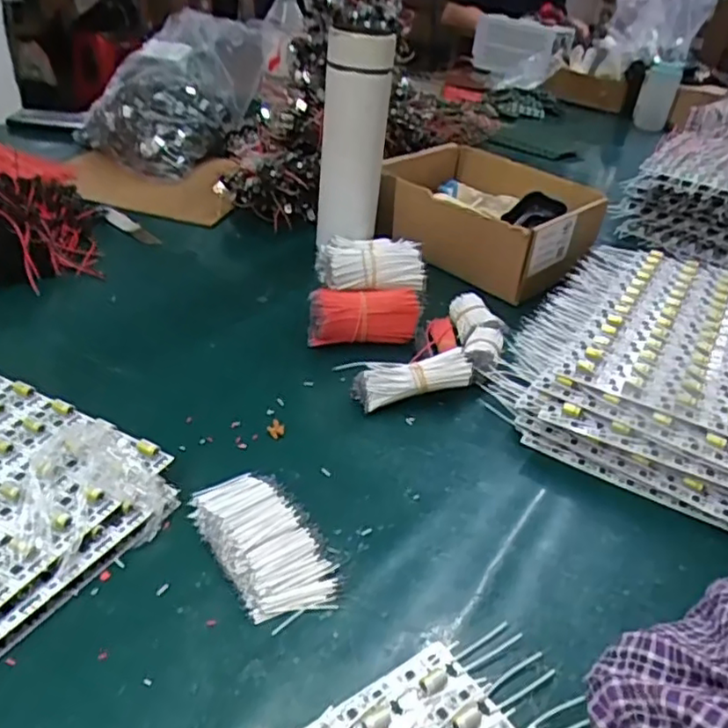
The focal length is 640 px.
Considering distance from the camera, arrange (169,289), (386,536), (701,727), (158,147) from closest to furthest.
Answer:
(701,727) < (386,536) < (169,289) < (158,147)

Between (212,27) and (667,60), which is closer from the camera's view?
(212,27)

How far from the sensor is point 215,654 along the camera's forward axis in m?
0.308

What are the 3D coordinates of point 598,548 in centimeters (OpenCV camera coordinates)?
(14.5, 11.4, 39.3)

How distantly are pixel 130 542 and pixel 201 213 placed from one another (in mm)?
537

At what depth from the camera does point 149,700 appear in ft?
0.940

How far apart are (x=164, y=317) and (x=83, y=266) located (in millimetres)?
134

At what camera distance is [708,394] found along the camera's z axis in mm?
448

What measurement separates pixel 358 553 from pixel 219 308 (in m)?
0.315

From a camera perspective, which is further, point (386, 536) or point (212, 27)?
point (212, 27)

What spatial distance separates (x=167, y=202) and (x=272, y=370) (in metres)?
0.406

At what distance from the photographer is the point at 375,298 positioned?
548 mm

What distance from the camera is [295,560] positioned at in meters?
0.352

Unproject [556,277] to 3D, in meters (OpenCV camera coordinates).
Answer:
(0.202, -0.091, 0.664)

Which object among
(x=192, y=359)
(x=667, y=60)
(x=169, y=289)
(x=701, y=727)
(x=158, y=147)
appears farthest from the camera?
(x=667, y=60)

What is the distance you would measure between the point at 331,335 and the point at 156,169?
487 millimetres

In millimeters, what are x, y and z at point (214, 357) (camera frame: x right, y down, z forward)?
(-123, -5, 522)

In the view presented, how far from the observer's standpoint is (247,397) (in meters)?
0.489

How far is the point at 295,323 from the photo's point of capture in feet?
1.916

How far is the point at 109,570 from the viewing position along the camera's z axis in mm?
341

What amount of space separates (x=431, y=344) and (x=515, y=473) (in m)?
0.153

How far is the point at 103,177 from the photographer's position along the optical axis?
90.0 centimetres

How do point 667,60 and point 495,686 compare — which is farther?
point 667,60
